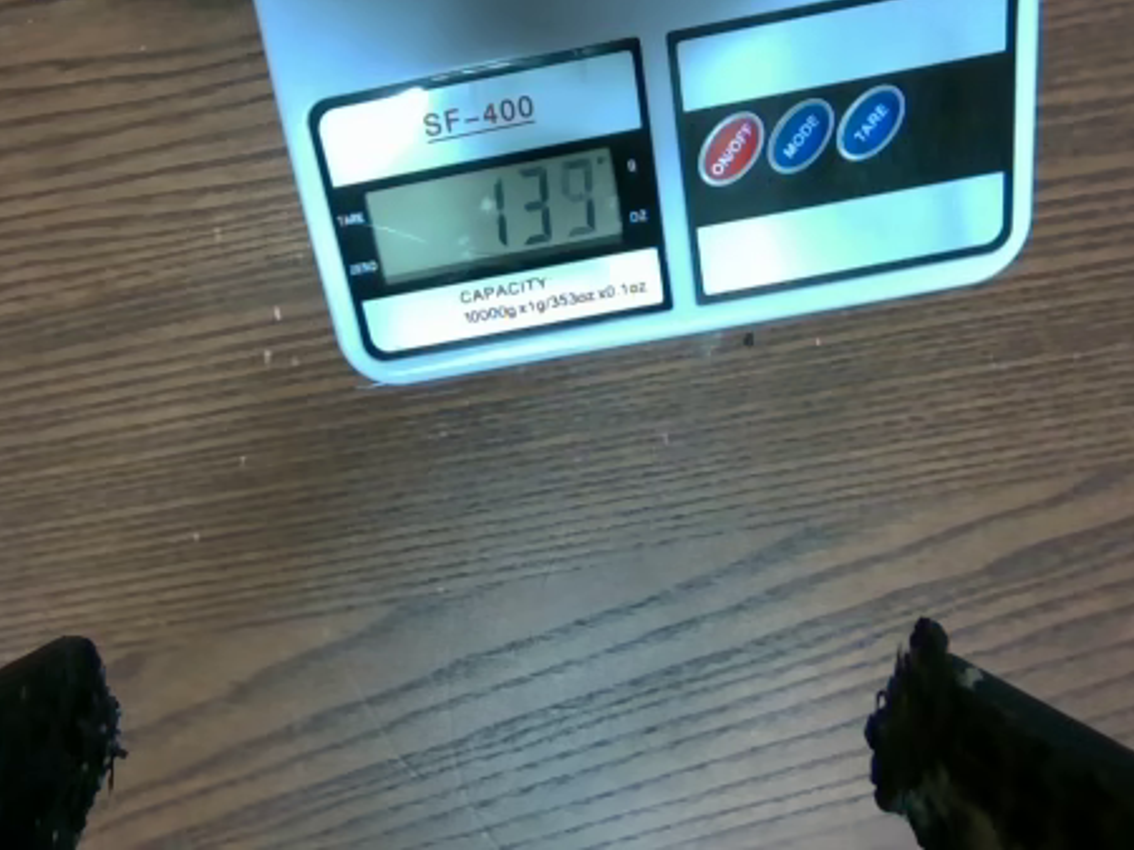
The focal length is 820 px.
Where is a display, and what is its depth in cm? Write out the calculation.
Pixel: (477, 218)
Endpoints: (377, 238), (615, 193)
Apparent size = √((615 − 377)² + (238 − 193)²) = 242 px
Real size ≈ 5.1 cm
Distance = focal length × real size ÷ apparent size = 820 × 5.1 ÷ 242 = 17.3 cm
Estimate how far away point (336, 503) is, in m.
0.21
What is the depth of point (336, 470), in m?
0.20
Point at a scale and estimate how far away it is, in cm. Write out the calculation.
Pixel: (641, 142)
Endpoints: (293, 162), (1031, 162)
Apparent size = 1031 − 293 = 738 px
Real size ≈ 15.4 cm
Distance = focal length × real size ÷ apparent size = 820 × 15.4 ÷ 738 = 17.1 cm
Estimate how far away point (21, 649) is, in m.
0.22
